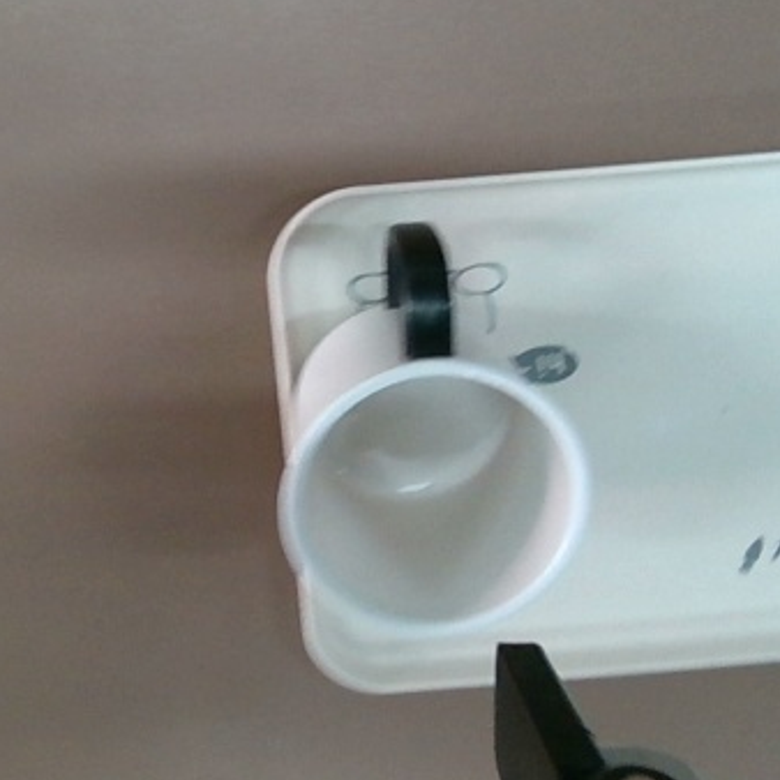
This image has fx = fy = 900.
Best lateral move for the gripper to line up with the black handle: right.
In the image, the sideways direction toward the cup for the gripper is right.
